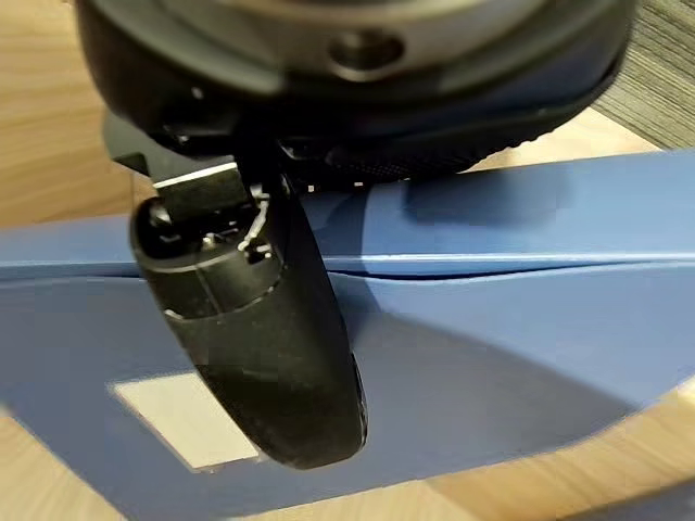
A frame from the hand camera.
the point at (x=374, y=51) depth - 0.043 metres
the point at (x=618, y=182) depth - 0.096 metres
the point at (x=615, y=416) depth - 0.144 metres
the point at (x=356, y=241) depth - 0.089 metres
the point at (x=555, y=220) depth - 0.091 metres
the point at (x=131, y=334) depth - 0.103 metres
